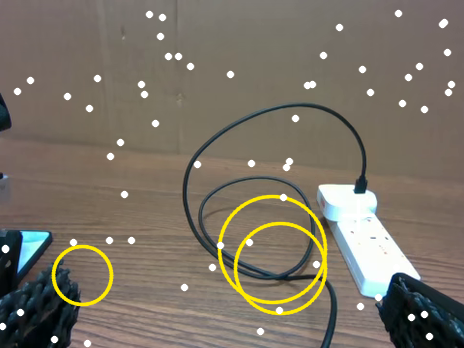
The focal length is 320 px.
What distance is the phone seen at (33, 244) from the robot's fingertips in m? 0.357 m
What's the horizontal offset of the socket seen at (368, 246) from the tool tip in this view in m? right 0.154 m
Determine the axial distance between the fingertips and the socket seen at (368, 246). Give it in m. 0.225 m
